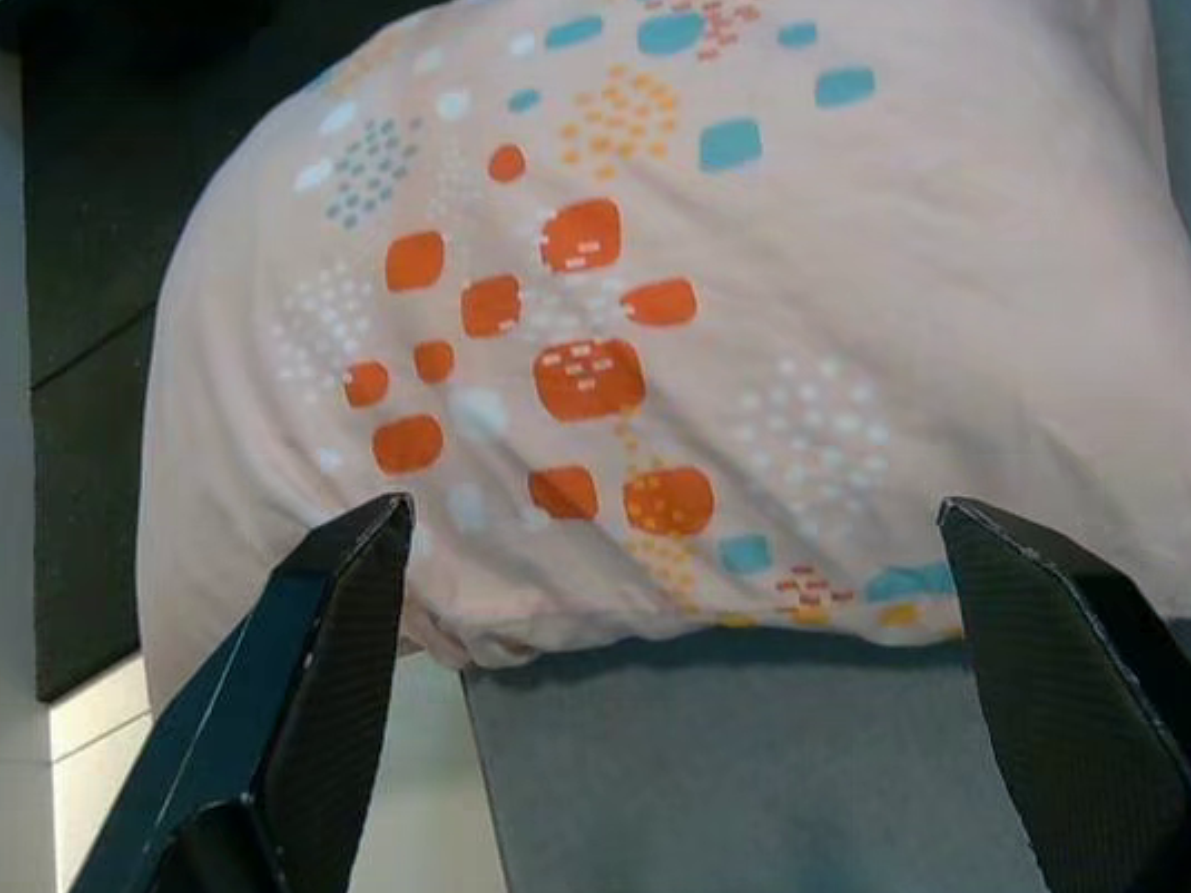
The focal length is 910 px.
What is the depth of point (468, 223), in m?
0.41
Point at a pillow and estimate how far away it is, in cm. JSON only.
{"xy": [742, 234], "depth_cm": 35.9}
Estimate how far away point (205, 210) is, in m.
0.53
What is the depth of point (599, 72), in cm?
41.2
